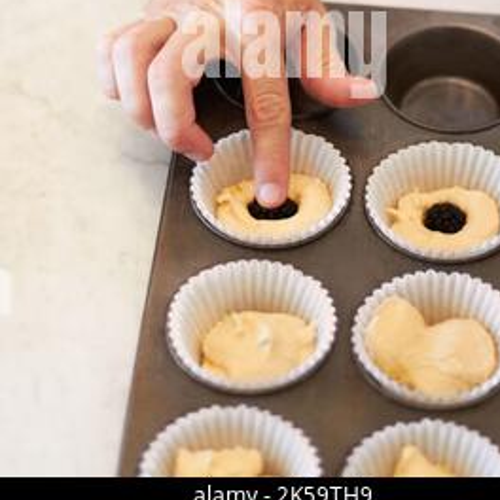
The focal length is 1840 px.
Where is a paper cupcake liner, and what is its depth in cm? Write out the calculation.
Position in the image: (235, 434)
Edge pixels: (154, 440), (313, 446)
Apparent span = sqrt((313 - 154)^2 + (446 - 440)^2) = 159 px
True span: about 6.2 cm
Distance from the camera = focal length * true span / apparent span = 1840 * 6.2 / 159 = 71.7 cm
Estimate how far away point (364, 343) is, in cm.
74.1
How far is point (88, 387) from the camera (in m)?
0.74
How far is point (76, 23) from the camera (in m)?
0.89
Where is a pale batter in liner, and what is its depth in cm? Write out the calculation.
Position in the image: (430, 349)
Edge pixels: (366, 330), (495, 370)
Apparent span = sqrt((495 - 366)^2 + (370 - 330)^2) = 135 px
True span: about 5.5 cm
Distance from the camera = focal length * true span / apparent span = 1840 * 5.5 / 135 = 75.0 cm
